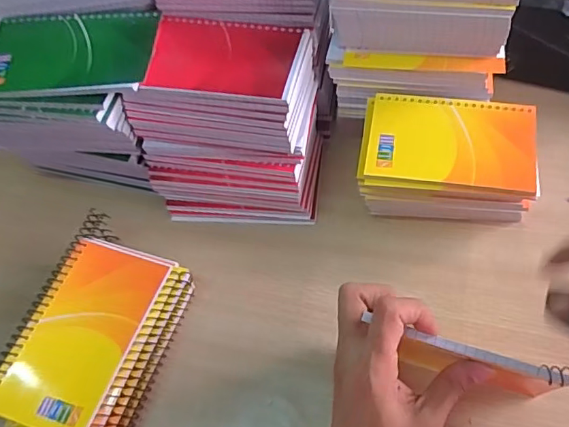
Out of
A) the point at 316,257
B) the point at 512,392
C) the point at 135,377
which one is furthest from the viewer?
the point at 316,257

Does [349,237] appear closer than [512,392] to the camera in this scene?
No

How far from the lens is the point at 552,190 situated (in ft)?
1.405

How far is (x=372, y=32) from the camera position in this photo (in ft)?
1.265

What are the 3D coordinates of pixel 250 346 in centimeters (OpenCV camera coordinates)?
(-2.4, 10.3, 40.2)

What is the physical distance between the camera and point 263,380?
39.1 cm

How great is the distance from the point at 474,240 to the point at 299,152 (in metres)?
0.166

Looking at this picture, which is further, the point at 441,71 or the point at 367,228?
the point at 367,228

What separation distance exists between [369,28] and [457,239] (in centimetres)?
18.8

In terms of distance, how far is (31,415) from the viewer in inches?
14.71

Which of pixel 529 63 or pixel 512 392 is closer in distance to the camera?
pixel 512 392

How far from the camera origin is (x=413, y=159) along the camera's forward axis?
381 millimetres

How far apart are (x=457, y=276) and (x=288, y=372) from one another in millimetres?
154

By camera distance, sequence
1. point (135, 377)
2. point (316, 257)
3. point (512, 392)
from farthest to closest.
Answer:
point (316, 257) > point (135, 377) > point (512, 392)

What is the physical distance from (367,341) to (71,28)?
33.4 centimetres

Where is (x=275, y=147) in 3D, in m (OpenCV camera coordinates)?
(-0.005, -0.051, 0.390)

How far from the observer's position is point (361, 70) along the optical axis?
1.366ft

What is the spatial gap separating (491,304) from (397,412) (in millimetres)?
140

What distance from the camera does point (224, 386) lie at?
1.292ft

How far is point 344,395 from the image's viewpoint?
0.315 meters

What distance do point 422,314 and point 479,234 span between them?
146mm

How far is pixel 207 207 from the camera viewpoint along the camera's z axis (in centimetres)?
46.5

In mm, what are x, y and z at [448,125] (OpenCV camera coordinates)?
(132, -70, 388)
